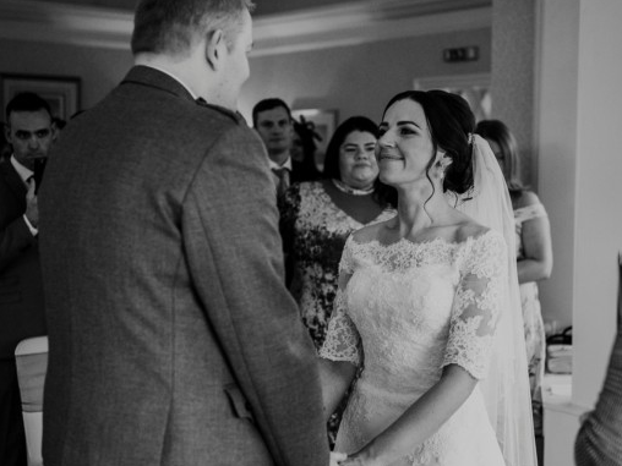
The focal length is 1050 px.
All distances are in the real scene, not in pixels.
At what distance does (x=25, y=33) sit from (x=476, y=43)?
15.0 feet

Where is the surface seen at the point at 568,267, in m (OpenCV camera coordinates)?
(1.43, 0.19, 5.74)

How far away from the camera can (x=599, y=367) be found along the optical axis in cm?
308

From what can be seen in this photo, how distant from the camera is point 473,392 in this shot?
7.77 feet

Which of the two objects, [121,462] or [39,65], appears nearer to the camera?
[121,462]

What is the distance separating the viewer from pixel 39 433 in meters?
2.85

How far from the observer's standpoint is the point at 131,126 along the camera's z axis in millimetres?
1667

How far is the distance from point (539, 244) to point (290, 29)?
6096 millimetres

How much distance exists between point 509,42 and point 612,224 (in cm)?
312

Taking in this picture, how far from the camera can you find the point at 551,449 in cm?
317

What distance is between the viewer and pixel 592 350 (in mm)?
3097

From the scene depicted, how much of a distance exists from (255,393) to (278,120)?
3.82 metres

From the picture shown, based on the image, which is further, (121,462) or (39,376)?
(39,376)

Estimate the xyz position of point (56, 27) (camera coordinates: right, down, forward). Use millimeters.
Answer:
(-2446, -1984, 10323)

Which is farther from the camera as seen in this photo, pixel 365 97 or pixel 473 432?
pixel 365 97

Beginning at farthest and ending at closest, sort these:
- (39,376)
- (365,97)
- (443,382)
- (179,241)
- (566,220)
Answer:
1. (365,97)
2. (566,220)
3. (39,376)
4. (443,382)
5. (179,241)

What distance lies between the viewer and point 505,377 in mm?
2765

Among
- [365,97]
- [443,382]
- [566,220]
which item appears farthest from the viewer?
[365,97]

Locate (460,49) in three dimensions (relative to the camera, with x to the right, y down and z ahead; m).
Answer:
(1.15, -1.41, 8.03)

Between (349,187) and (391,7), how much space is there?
5.07 m

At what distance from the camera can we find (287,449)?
1.71m

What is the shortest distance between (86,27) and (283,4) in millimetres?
1970

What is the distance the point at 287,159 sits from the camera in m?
5.49
